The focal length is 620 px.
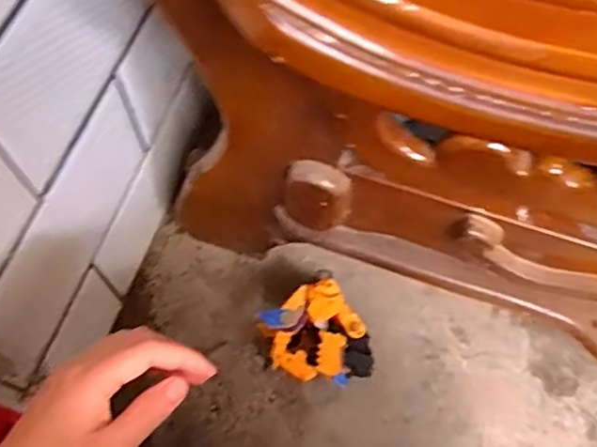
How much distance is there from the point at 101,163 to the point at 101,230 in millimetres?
80

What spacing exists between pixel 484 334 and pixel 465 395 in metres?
0.083

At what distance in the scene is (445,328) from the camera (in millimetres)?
782

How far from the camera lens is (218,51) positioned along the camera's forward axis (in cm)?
42.2

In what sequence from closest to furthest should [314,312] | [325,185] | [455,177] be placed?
[455,177], [325,185], [314,312]

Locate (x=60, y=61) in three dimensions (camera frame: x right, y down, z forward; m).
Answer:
(-0.188, -0.128, 0.490)

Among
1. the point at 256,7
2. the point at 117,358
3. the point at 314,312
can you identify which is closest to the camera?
the point at 256,7

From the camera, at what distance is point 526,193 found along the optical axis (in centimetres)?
46.5

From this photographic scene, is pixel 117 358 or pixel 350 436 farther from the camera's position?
pixel 350 436

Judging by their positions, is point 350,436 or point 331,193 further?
point 350,436

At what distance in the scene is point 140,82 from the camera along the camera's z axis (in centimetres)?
64.3

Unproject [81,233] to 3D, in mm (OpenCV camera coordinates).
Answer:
(-215, 10, 615)

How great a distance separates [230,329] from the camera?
2.590 ft

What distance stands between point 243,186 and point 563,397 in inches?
18.66

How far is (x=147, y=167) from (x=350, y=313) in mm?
295

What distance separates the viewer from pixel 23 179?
1.614ft

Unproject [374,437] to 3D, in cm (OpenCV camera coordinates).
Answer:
(9.0, 25.2, 72.4)

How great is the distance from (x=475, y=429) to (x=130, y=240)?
47.0 cm

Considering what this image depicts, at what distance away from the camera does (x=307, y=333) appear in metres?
0.747

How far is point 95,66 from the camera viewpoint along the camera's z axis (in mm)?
544

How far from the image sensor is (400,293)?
2.614ft

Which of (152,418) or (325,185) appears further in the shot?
(325,185)

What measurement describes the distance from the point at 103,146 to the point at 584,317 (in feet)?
1.666
